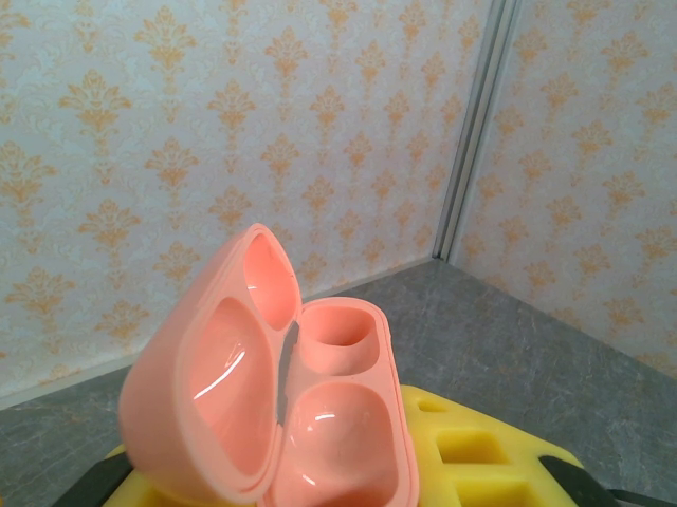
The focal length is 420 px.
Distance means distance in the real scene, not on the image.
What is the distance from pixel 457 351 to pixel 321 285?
24.7 cm

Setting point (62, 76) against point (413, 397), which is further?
point (62, 76)

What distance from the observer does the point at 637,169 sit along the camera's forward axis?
614mm

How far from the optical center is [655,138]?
0.591 metres

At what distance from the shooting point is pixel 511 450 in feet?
0.206

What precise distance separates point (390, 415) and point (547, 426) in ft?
1.637

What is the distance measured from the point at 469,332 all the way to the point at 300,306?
1.910 ft

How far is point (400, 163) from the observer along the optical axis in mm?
715

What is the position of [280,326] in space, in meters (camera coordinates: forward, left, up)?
(0.084, 0.011, -0.015)

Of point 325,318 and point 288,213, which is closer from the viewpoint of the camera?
point 325,318

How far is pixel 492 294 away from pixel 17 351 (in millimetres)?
686

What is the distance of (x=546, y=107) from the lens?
691 mm

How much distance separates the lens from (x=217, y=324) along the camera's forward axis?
0.221 feet

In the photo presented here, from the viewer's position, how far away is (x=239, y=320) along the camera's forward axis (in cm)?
7.2

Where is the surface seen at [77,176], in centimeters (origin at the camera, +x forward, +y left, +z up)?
(40.6, 25.2, 7.6)

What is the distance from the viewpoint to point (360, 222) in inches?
27.88

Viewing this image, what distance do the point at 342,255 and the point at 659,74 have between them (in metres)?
0.524

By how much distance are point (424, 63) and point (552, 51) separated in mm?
213

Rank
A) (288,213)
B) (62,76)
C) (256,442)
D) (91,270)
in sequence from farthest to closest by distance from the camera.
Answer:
(288,213) > (91,270) > (62,76) > (256,442)

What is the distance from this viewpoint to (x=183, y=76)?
0.433m

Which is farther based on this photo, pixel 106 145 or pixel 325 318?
pixel 106 145

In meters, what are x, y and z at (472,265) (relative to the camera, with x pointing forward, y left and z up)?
(0.863, -0.289, -0.023)

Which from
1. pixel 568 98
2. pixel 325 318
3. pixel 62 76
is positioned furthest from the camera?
pixel 568 98
